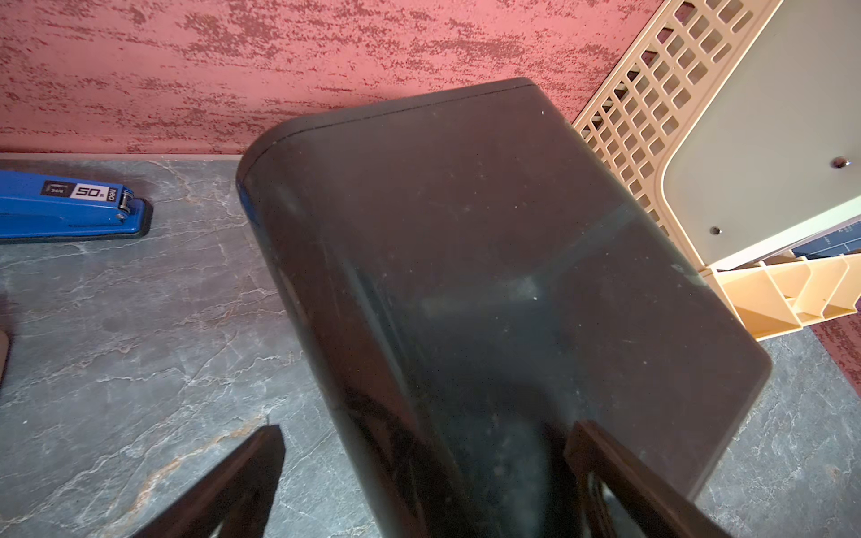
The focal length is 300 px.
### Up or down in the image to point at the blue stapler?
up

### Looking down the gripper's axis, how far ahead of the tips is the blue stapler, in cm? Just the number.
16.7

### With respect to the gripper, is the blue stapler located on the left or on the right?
left

